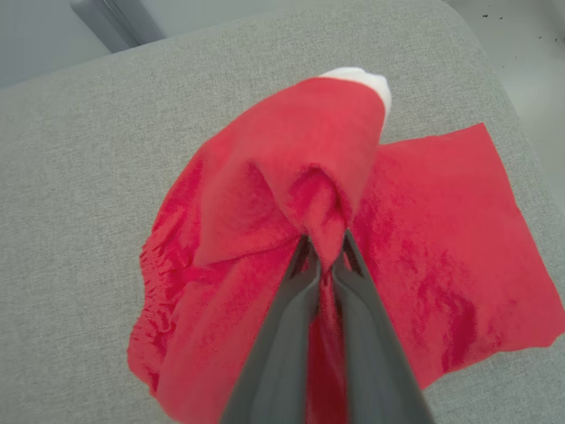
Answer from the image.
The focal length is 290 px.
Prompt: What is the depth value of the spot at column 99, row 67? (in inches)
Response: Depth: 11.2 in.

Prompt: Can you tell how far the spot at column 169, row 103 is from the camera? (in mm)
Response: Around 262 mm.

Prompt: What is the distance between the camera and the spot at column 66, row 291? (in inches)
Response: Maybe 9.0 in.

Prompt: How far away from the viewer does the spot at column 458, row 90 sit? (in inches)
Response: 9.4 in from the camera.

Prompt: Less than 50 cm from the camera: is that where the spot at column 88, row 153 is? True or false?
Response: True

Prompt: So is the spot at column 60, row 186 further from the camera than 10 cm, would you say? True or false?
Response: True

